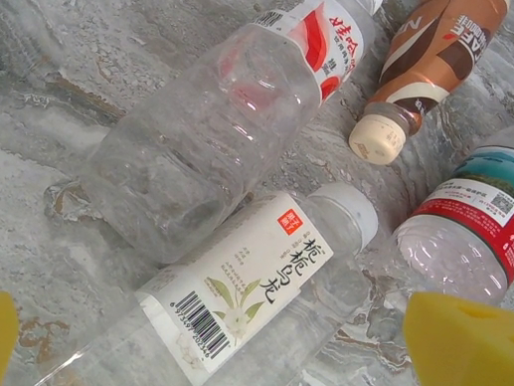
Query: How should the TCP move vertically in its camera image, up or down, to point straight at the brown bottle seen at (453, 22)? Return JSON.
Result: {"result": "up"}
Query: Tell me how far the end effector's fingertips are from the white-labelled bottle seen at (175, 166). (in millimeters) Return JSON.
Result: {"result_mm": 71}
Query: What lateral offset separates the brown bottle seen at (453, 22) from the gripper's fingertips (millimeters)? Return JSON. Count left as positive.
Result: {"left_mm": -164}
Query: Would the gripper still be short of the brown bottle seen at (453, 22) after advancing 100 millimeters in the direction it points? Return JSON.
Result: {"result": true}
